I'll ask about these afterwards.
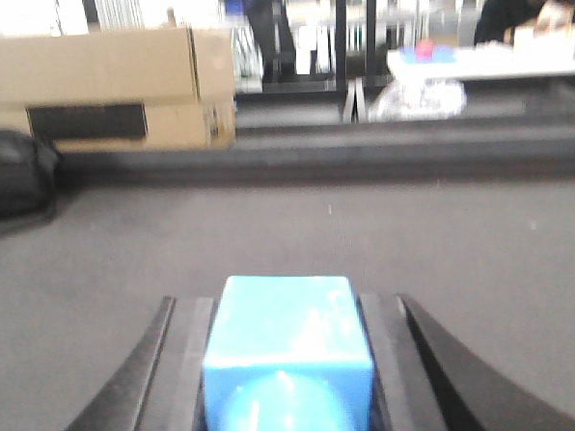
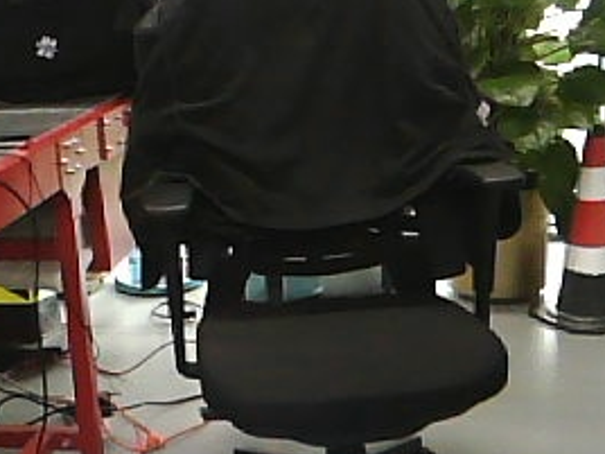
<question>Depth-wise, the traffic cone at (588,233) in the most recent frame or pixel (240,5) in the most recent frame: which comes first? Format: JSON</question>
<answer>{"estimate": "pixel (240,5) in the most recent frame"}</answer>
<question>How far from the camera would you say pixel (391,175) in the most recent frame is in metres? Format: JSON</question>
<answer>{"estimate_m": 2.062}</answer>
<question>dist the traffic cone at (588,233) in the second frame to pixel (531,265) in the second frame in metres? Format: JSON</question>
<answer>{"estimate_m": 0.265}</answer>
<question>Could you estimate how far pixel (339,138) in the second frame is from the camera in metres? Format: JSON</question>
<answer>{"estimate_m": 2.076}</answer>
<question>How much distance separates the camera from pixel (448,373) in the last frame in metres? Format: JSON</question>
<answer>{"estimate_m": 1.778}</answer>
